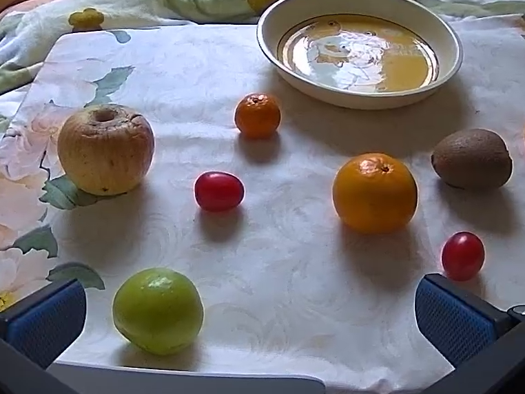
A horizontal line sweeps up the photo from the bottom edge. Which of the orange fruit @ (374, 193) or the green round fruit @ (156, 306) does it touch first?
a: the green round fruit
b: the orange fruit
a
If the robot collected items in top-down order as shown in the photo, which of the orange fruit @ (374, 193) or the green round fruit @ (156, 306) would be collected earlier?
a: the green round fruit
b: the orange fruit
b
Reading the image from right to left, which do you come to first, the orange fruit @ (374, 193) or the green round fruit @ (156, 306)?
a: the green round fruit
b: the orange fruit
b
Going straight to the green round fruit @ (156, 306) from the orange fruit @ (374, 193), does the wrist move toward the image's left or right side?
a: left
b: right
a
